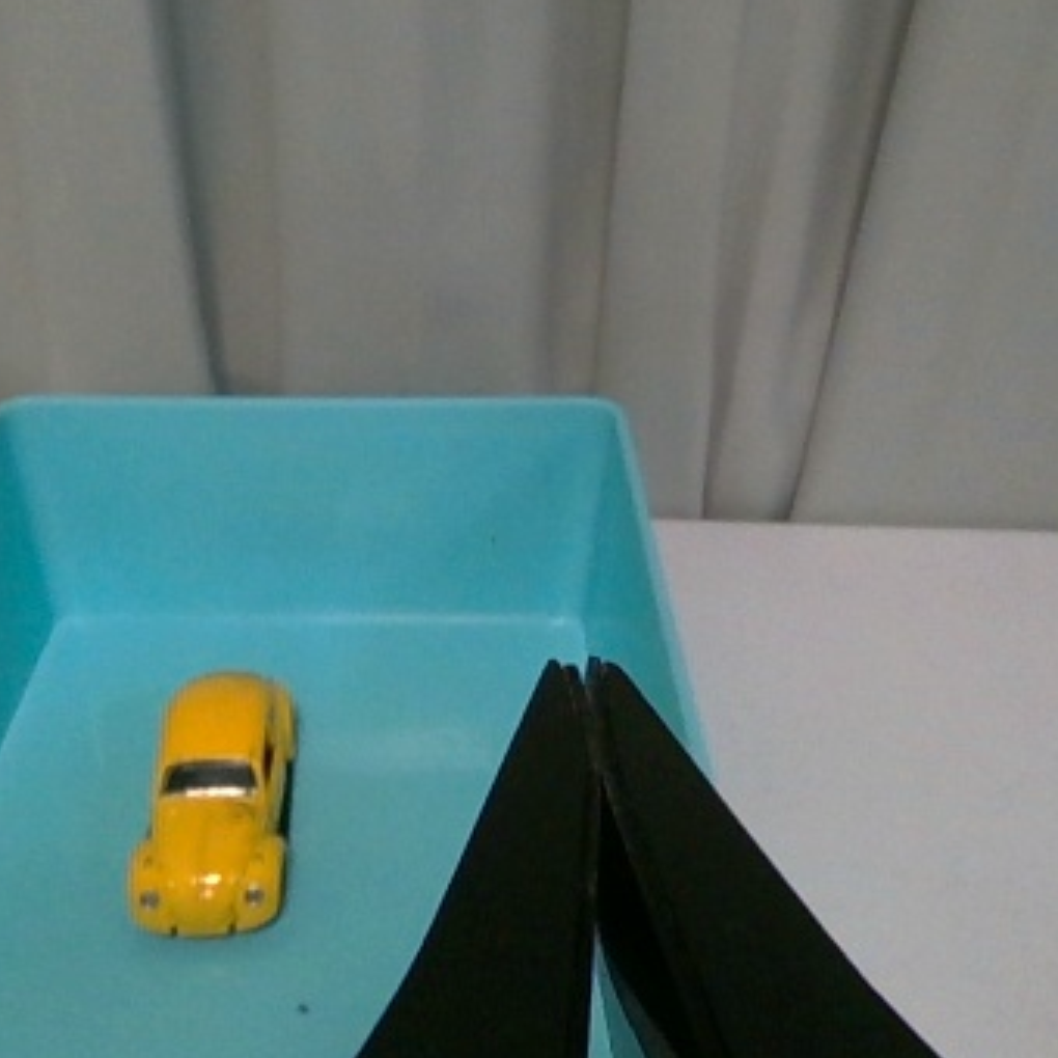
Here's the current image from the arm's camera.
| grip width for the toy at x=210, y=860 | 0.040 m. |
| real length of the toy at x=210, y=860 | 0.089 m. |
